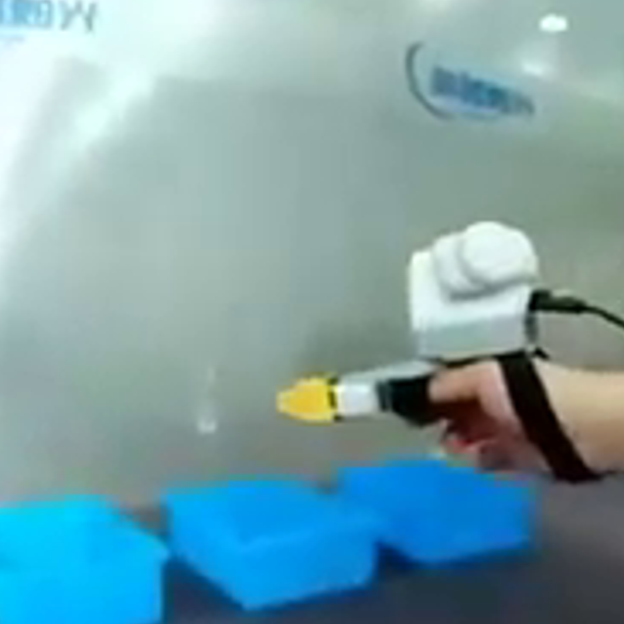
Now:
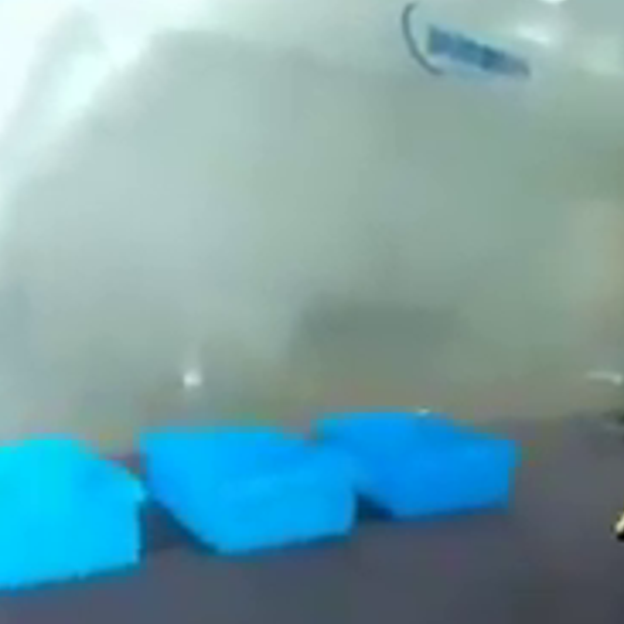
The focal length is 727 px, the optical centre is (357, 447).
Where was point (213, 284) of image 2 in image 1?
[226, 334]
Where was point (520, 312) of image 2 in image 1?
hidden
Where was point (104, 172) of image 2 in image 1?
[114, 223]
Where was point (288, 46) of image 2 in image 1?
[294, 91]
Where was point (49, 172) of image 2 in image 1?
[60, 224]
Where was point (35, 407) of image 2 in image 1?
[52, 459]
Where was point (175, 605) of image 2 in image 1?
out of view
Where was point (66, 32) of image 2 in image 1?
[73, 82]
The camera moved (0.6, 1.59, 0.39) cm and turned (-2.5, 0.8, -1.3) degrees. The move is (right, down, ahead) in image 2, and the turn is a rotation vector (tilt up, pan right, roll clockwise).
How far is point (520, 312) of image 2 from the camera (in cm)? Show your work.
Match in image 1: hidden, so can't triangulate
Depth by eye ≈ 102.1 cm
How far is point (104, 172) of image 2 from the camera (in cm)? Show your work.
Match in image 1: (114, 223)
Lens distortion: too large to triangulate
Depth by eye ≈ 67.2 cm
